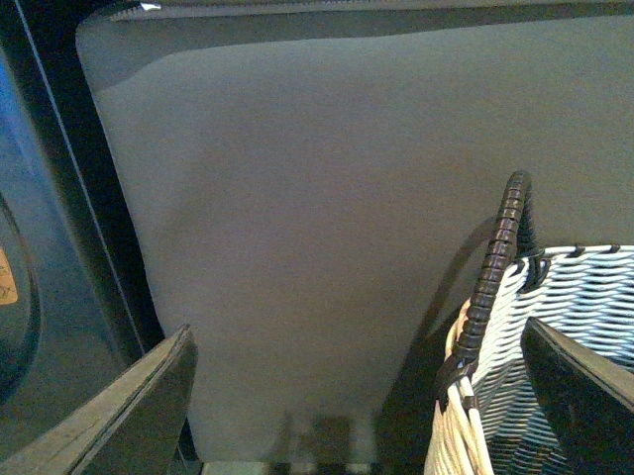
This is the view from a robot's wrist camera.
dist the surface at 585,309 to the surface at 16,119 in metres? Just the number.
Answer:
0.445
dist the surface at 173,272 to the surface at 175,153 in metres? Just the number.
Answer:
0.104
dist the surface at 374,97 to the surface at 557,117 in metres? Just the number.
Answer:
0.122
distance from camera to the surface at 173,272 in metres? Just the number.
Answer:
0.327
